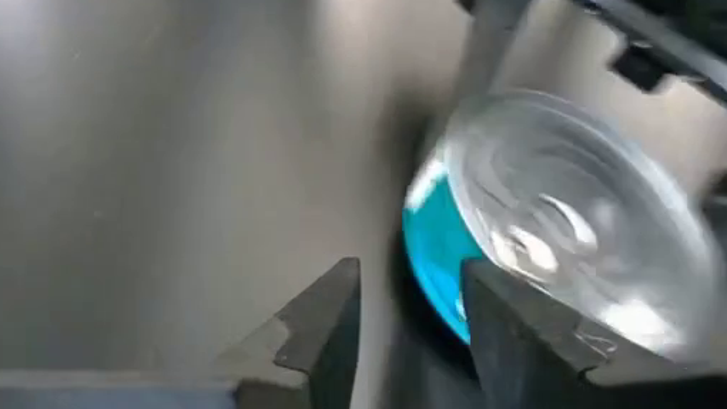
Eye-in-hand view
> Which is nearer to us in this shot, pixel (191,247) or pixel (335,318)?
pixel (335,318)
> Is the distance from the camera to pixel (272,341) smaller than the distance from the camera to pixel (34,140)? True or false?
true
> Estimate depth: pixel (471,378). Measure in cm.
14.9 centimeters
> What is the depth separation between pixel (77,188) and pixel (653,130), the farther of the two? Measure in cm.
9.2 centimeters
> In three-dimensional space, how far apart are pixel (272,341) and pixel (34,140)? Measure in cm.
14.4 centimeters
